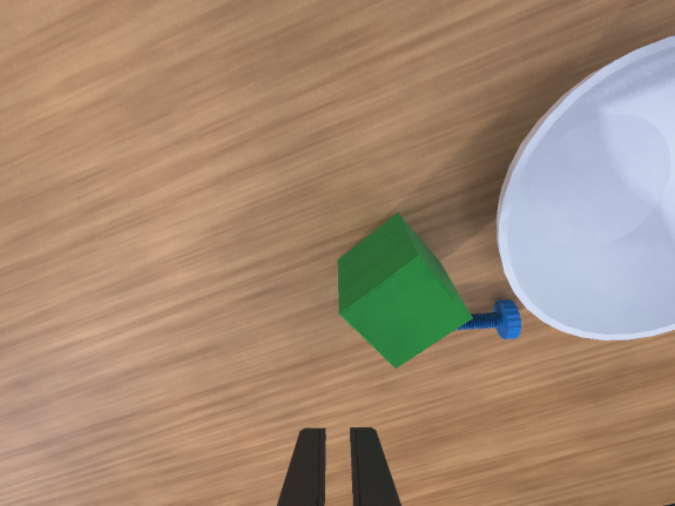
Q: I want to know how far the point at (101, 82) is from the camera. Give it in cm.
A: approx. 15.3 cm
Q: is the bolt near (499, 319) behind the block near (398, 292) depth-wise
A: yes
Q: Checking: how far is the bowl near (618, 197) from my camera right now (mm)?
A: approx. 171 mm
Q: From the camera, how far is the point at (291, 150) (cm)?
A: approx. 16.5 cm
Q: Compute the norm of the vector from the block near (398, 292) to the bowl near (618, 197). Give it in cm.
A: approx. 11.6 cm
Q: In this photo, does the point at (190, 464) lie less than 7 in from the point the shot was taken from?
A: no
